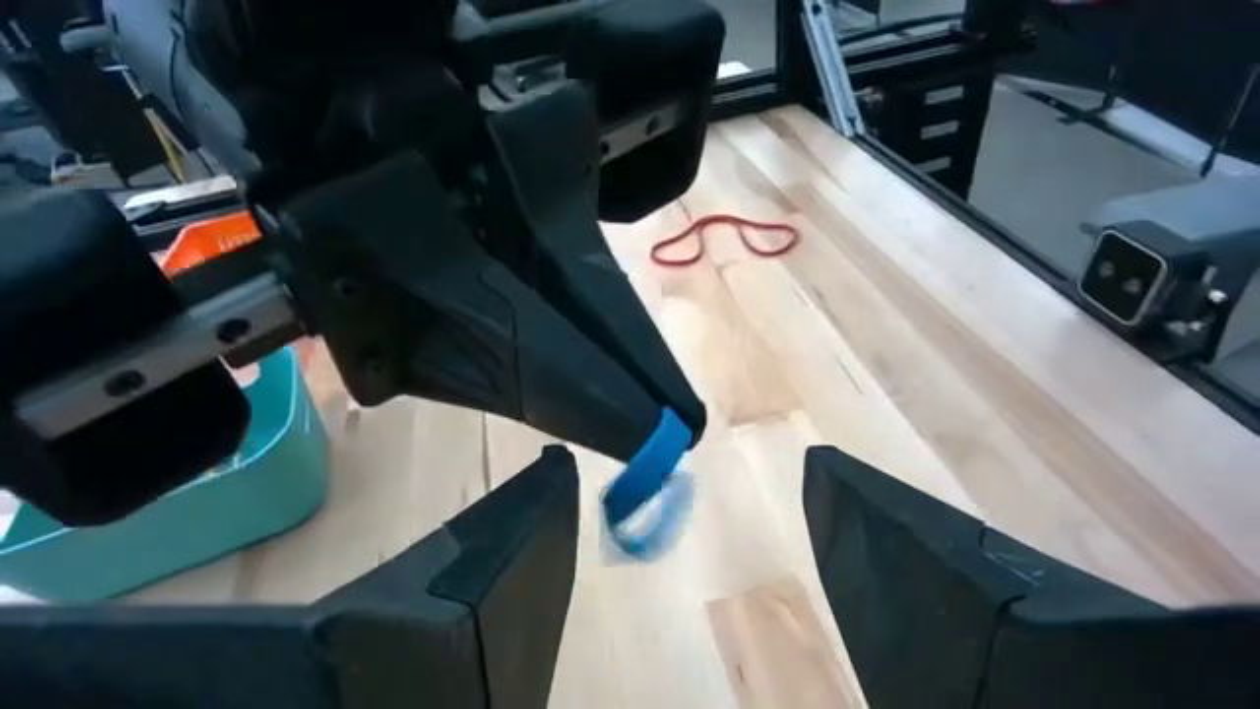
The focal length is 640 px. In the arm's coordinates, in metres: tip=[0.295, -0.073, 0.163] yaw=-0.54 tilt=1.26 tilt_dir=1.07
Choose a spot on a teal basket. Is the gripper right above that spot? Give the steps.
Teal basket: at (67, 564)
Where the gripper would land: below the image
Offset right in the image ≈ -0.282 m
Offset up in the image ≈ 0.093 m
Image right, in the arm's axes = (cos(yaw), sin(yaw)) = (cos(-0.54), sin(-0.54)) = (0.858, -0.514)
Image up, in the arm's axes = (-sin(yaw), cos(yaw)) = (0.514, 0.858)
Move = offset right · image right + offset up · image up = -0.282 · (0.858, -0.514) + 0.093 · (0.514, 0.858) = (-0.194, 0.225) m
Target = tip + move = (0.295, -0.073) + (-0.194, 0.225) = (0.101, 0.152) m
Distance to move = √((-0.194)² + 0.225²) = 0.297 m
Lined up (within 0.02 m)? 0.297 ≥ 0.02, so no
